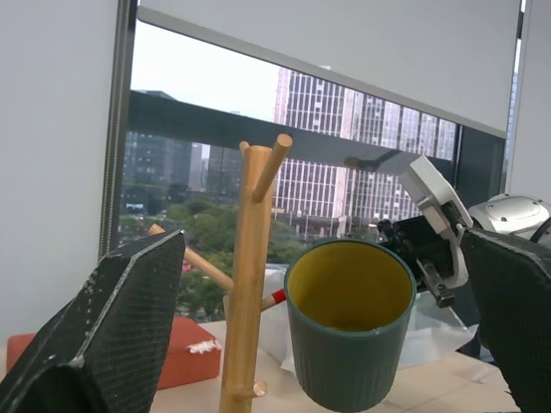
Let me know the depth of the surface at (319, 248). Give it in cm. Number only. 26.0
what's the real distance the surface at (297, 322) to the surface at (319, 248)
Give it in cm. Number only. 5.3
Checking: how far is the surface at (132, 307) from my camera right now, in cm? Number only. 7.0
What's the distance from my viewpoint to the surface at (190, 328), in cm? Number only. 56.4
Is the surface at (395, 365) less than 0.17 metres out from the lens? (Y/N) N
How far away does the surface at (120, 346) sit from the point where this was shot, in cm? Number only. 6.6
